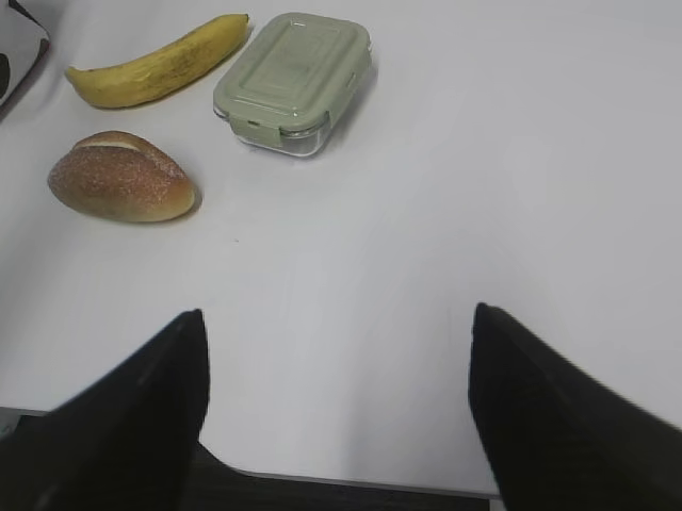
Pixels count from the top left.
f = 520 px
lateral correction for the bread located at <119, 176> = Left
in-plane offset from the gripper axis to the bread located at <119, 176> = 16 centimeters left / 5 centimeters down
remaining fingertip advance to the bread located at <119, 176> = 27 centimeters
